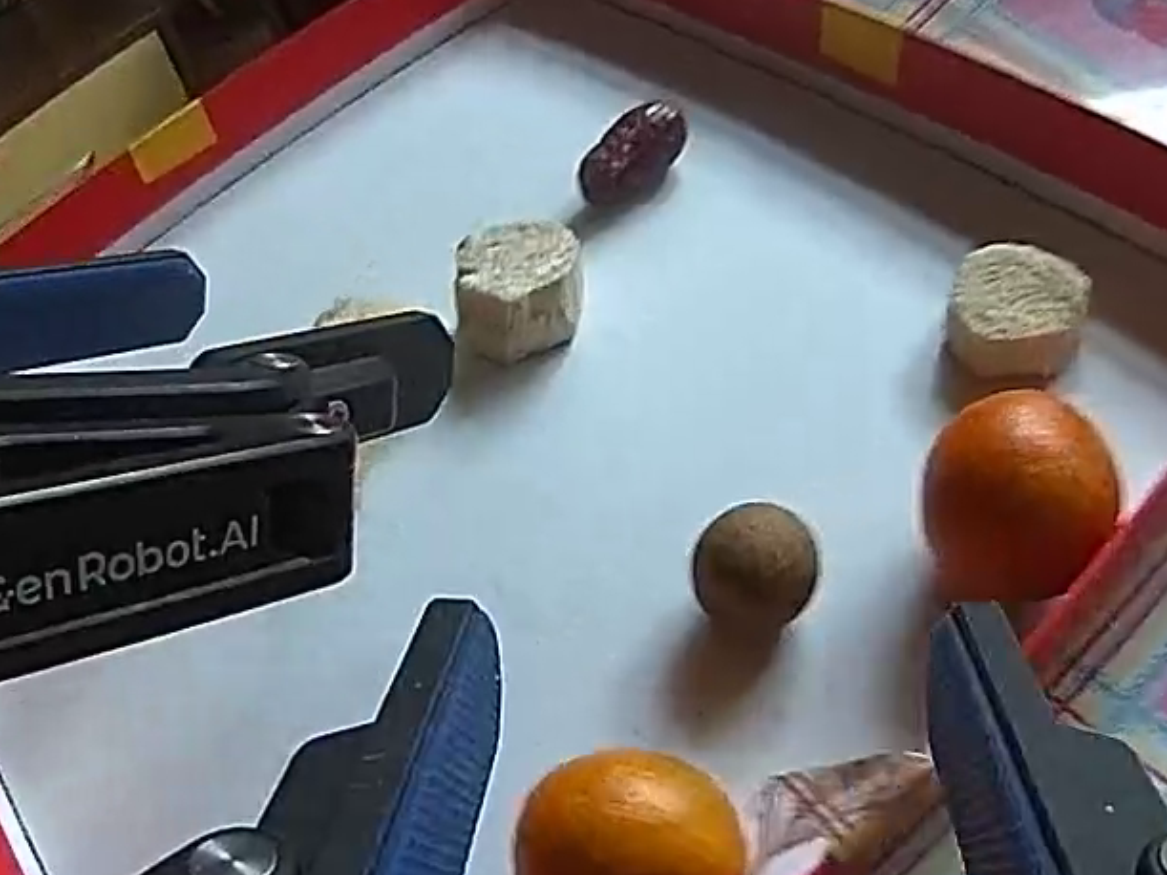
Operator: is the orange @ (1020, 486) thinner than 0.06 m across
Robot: Yes
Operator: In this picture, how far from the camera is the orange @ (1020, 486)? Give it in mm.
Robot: 177
